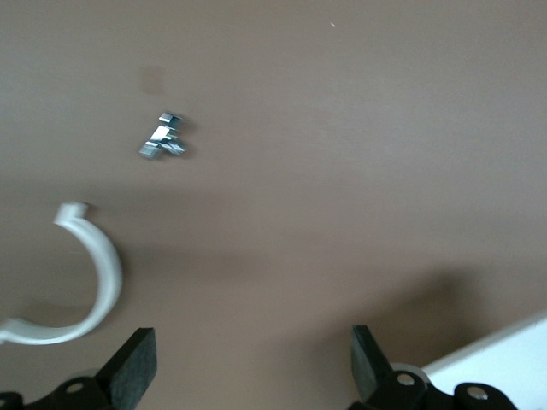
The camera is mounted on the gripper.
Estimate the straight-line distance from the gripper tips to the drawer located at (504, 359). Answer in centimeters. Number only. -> 25.1
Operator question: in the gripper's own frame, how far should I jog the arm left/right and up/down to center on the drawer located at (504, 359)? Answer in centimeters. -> right 20.9, down 7.9
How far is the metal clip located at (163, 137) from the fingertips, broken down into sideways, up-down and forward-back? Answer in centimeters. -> left 11.4, up 12.2, forward 21.2
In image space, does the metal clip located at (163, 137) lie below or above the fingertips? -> above
